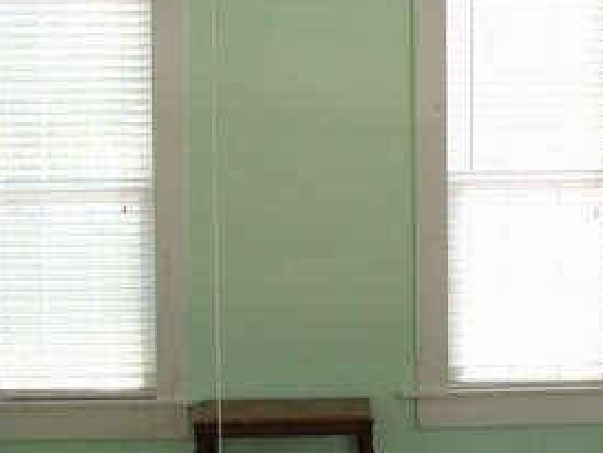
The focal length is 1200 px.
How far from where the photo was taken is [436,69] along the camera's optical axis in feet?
16.6

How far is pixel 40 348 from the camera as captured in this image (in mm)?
5195

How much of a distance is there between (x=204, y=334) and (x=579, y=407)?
1656 millimetres

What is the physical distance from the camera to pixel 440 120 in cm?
507

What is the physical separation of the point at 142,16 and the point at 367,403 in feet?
6.11

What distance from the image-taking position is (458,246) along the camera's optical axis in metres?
5.13

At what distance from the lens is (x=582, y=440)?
16.8 feet

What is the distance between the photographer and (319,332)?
5.13m

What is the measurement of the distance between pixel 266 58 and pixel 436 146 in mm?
802

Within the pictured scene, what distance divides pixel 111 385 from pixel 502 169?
6.29ft

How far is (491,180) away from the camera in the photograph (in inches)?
201

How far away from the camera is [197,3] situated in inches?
201

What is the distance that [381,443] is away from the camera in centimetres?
512

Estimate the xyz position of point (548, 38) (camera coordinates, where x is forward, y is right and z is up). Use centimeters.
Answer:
(510, 105, 80)

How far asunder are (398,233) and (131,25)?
4.62ft

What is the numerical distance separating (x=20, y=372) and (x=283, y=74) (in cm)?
170

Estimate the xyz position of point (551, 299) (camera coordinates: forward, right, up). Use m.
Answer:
(5.12, 1.08, -0.31)

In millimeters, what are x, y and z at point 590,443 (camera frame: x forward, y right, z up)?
(5134, 1271, -950)
